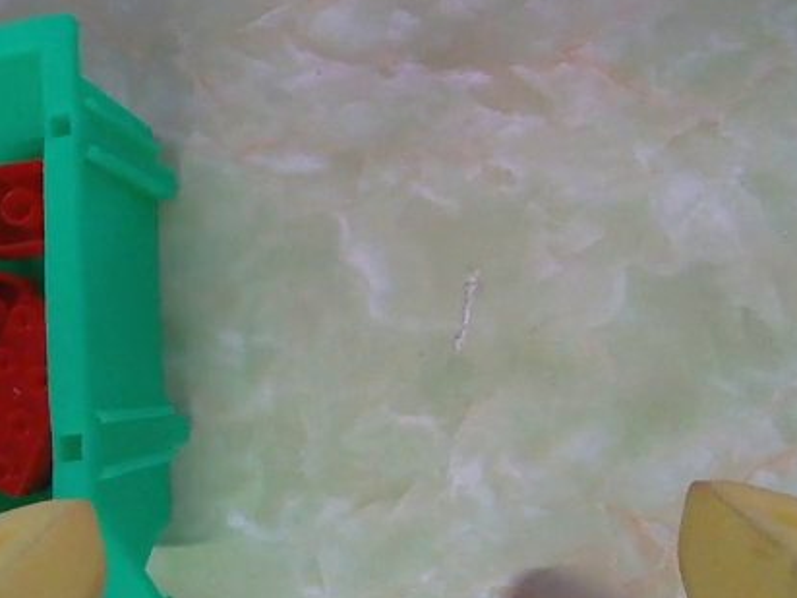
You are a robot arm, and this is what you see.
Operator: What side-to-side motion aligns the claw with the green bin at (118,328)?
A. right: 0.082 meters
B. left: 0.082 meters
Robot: B
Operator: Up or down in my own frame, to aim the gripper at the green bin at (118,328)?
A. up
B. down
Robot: B
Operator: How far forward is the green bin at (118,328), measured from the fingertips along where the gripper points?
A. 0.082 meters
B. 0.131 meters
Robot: B
